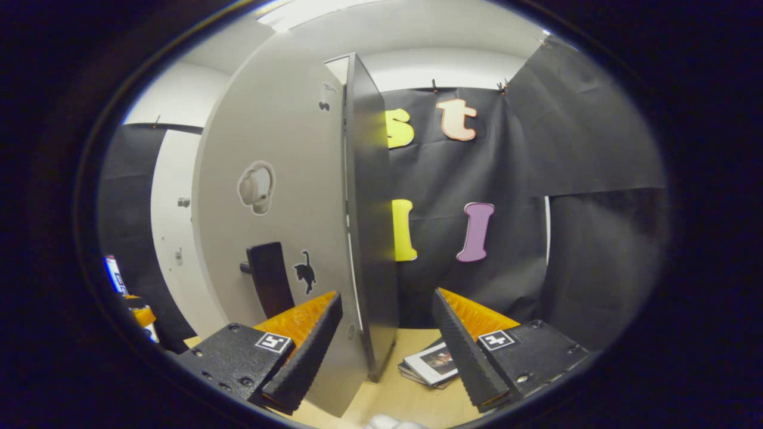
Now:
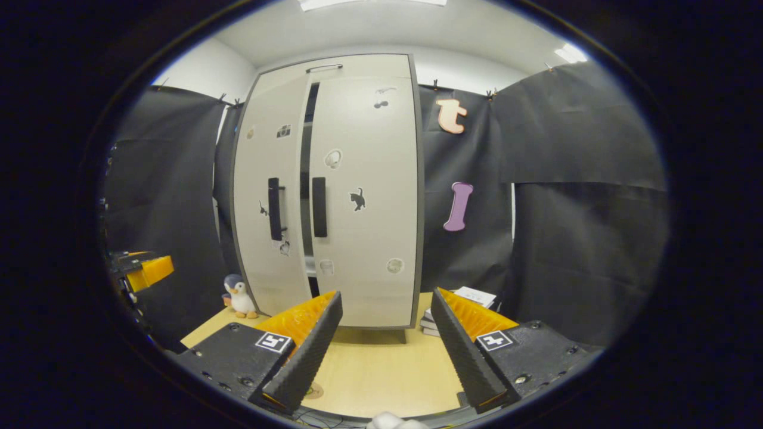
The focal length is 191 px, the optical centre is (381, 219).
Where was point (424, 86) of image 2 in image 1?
[420, 89]
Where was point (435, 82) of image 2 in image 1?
[433, 82]
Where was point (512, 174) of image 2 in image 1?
[540, 184]
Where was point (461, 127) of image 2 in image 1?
[472, 132]
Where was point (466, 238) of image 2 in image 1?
[488, 268]
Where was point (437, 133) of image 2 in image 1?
[443, 143]
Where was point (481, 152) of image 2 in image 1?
[501, 160]
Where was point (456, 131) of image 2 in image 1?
[466, 138]
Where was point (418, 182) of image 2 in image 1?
[350, 228]
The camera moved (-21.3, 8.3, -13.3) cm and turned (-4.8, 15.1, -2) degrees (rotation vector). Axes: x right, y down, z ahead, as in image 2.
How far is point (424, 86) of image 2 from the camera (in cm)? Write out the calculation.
Match in image 1: (420, 89)
Lens distortion: too large to triangulate
Estimated depth ≈ 85.8 cm
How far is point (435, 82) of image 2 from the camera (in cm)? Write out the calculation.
Match in image 1: (433, 82)
Lens distortion: too large to triangulate
Estimated depth ≈ 83.9 cm
